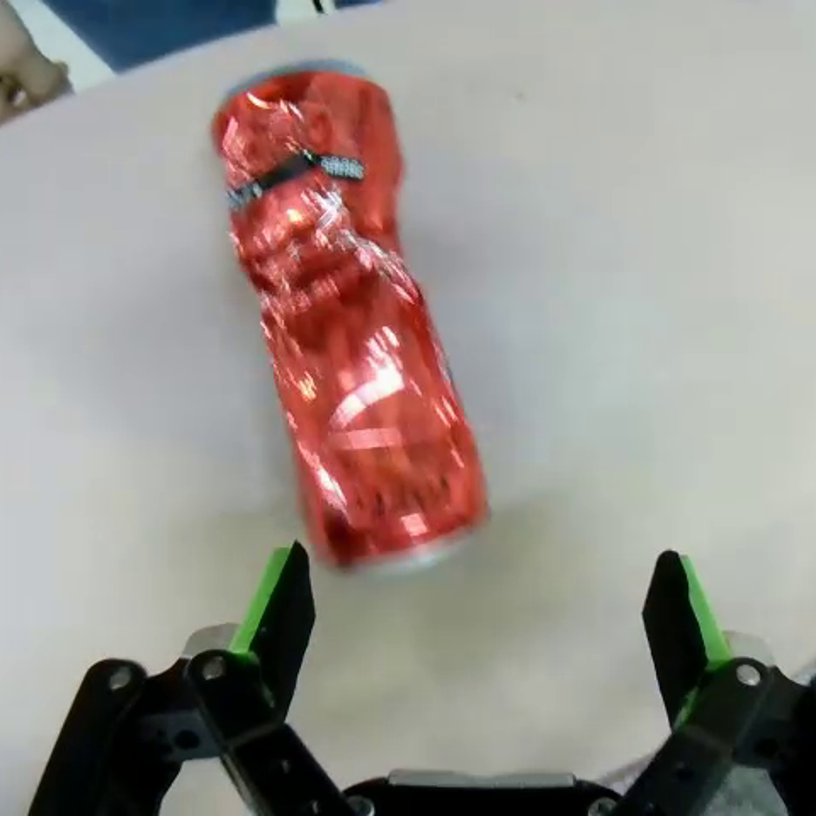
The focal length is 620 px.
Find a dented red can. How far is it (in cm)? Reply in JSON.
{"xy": [351, 400], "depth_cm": 14.4}
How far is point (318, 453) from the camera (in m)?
0.14
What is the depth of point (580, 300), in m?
0.20
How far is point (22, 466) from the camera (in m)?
0.18
